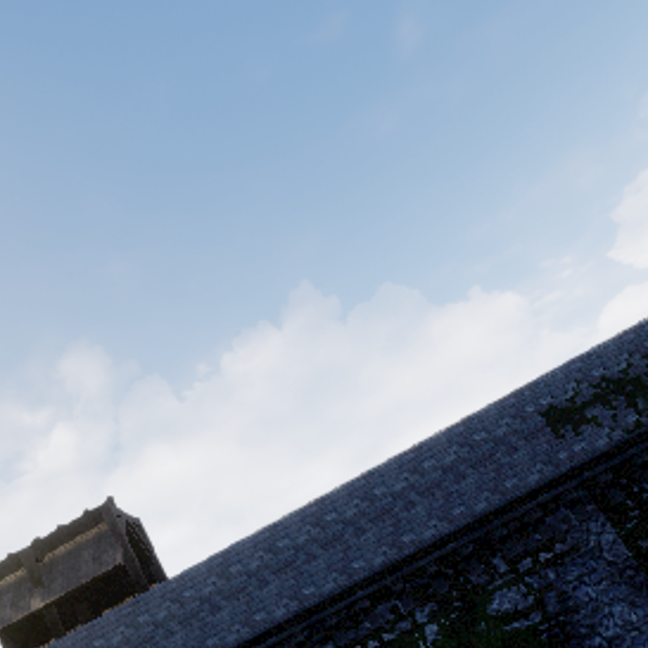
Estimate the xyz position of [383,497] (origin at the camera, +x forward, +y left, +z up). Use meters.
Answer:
(20.70, -1.57, -4.85)

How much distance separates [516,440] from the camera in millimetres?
21051

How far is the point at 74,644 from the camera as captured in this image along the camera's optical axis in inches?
773

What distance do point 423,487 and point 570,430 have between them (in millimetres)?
4009

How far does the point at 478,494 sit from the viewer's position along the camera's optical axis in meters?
20.5

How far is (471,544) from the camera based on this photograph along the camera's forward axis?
67.0 feet

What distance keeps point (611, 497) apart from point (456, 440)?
407 cm

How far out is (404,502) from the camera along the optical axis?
2060 centimetres

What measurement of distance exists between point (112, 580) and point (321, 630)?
822cm

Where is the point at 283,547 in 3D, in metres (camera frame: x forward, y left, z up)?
(20.35, 1.11, -6.25)

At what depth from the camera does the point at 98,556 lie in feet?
70.4

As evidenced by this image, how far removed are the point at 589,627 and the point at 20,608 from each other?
51.6ft

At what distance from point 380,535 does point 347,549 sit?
38.0 inches

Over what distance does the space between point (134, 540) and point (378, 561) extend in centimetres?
857

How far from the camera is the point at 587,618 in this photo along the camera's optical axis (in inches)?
742

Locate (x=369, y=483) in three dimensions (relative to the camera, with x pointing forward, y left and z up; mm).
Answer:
(20909, -1193, -4505)

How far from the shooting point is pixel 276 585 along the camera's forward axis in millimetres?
19902

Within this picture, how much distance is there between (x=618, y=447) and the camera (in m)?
20.7
